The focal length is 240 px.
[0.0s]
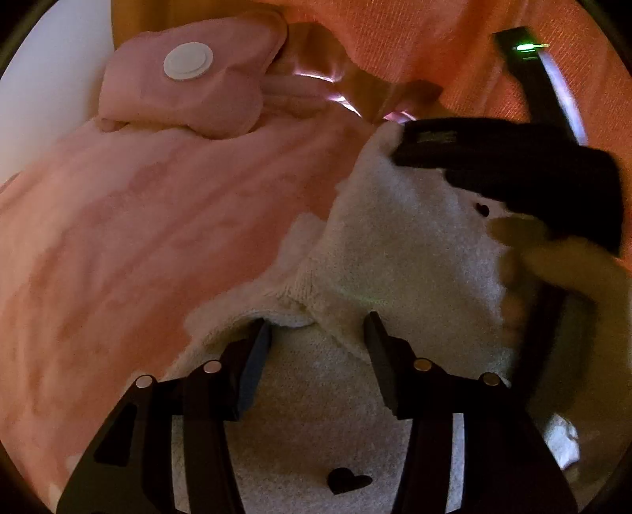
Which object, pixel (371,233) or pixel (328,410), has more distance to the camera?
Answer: pixel (371,233)
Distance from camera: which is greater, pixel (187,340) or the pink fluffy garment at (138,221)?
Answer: the pink fluffy garment at (138,221)
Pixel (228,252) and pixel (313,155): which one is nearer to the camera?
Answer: pixel (228,252)
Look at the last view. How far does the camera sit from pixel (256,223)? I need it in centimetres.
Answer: ~15.6 centimeters
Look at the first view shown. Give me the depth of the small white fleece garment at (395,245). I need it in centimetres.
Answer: ~14.0 centimeters
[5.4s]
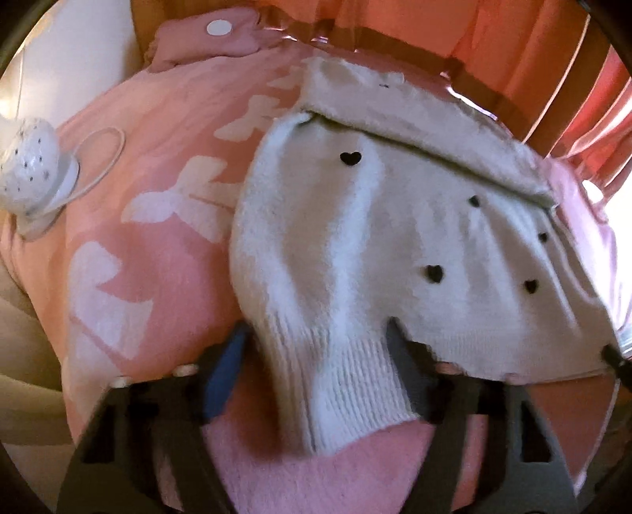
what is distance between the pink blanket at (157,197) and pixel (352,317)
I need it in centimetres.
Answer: ~17.6 centimeters
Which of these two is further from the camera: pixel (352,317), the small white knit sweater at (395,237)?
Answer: the small white knit sweater at (395,237)
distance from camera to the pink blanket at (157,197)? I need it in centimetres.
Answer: ~16.4 centimeters
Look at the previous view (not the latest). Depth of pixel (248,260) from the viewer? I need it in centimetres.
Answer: ~14.1 centimeters
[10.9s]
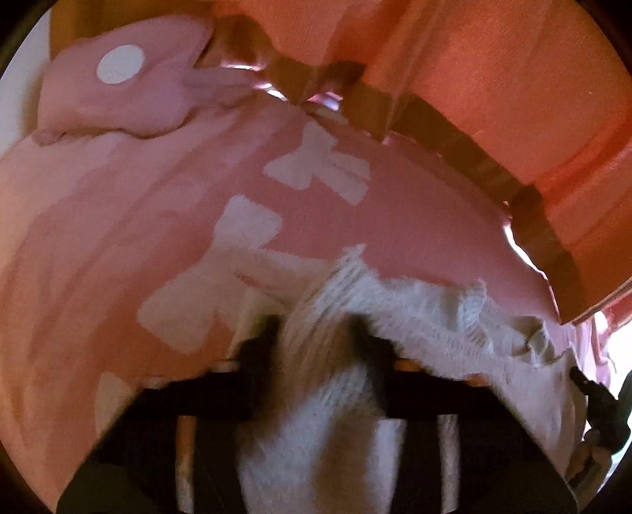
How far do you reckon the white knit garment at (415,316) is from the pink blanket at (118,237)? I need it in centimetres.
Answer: ~19.4 centimeters
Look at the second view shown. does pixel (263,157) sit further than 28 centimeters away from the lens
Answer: no
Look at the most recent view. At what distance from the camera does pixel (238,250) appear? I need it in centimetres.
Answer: ~13.9 centimeters
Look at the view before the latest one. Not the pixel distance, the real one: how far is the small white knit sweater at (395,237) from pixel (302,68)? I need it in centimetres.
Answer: ~37.3 centimeters
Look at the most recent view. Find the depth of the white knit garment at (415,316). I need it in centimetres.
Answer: ~14.4 centimeters
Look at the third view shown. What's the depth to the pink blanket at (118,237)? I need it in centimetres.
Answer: ~11.2 centimeters
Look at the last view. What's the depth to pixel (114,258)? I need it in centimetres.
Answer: ~10.5 centimeters
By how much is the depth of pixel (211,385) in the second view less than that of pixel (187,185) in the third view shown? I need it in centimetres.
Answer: 8.2 centimeters
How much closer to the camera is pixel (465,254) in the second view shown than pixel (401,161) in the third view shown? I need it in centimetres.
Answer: 9.0 centimeters
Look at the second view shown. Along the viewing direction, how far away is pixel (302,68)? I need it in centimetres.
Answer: ~33.7 centimeters
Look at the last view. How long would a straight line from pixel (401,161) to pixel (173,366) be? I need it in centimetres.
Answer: ~30.4 centimeters
